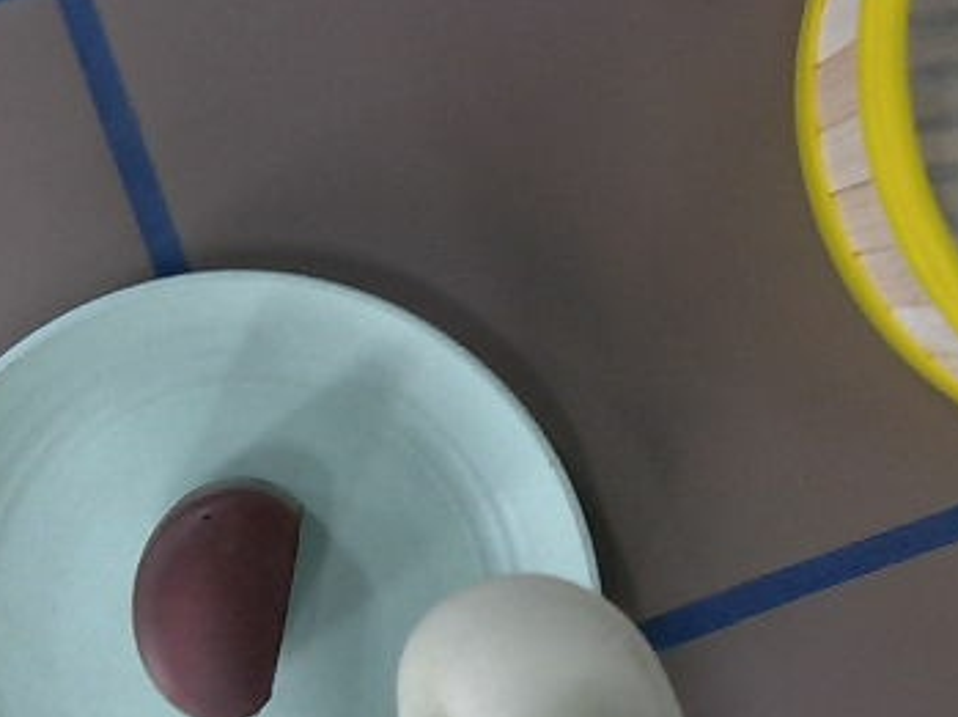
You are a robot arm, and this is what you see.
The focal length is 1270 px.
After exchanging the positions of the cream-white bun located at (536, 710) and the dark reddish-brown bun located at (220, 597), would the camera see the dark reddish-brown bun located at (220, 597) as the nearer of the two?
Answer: yes
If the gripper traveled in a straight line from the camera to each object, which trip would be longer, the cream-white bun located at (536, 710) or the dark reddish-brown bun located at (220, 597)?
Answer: the dark reddish-brown bun
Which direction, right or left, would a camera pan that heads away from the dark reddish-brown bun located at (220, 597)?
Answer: right
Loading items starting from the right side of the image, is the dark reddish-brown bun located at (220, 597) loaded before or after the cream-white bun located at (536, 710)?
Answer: after
